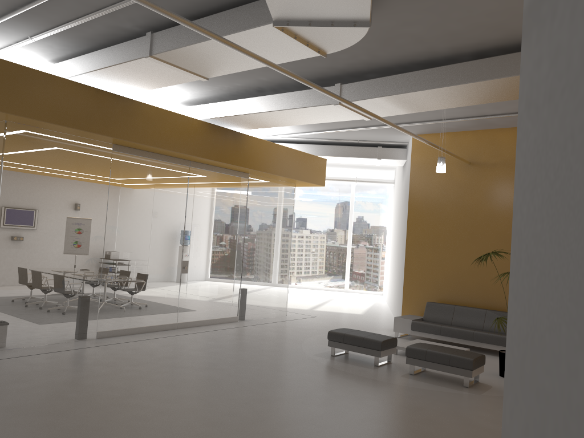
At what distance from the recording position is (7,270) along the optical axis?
7.28 metres

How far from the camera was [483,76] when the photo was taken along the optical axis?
6.46 m

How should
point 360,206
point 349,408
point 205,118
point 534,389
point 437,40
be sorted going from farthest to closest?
1. point 360,206
2. point 205,118
3. point 437,40
4. point 349,408
5. point 534,389

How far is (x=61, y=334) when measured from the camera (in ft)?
26.1

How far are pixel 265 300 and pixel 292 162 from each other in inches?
129

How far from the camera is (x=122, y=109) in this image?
814cm

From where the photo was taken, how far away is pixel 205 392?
599 centimetres

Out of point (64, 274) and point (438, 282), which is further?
point (438, 282)

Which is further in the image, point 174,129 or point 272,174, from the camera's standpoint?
point 272,174

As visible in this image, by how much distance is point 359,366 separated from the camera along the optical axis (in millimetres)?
7758

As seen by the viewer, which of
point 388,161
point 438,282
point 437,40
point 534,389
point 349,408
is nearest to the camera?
point 534,389

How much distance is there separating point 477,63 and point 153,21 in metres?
4.18

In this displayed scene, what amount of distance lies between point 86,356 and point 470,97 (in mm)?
6601

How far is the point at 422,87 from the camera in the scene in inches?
274

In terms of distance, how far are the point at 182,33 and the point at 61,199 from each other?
345 cm

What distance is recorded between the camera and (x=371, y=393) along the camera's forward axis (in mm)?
6422

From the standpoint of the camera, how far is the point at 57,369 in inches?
256

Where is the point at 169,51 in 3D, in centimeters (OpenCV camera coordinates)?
(-152, -209, 630)

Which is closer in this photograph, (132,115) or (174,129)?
(132,115)

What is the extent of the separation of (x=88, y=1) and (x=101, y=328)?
515 cm

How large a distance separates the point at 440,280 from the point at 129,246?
6.55 m

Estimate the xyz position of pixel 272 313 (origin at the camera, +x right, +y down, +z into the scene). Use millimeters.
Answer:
(-457, 2269, 12085)

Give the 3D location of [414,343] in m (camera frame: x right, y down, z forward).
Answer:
(2.24, 2.27, 9.26)
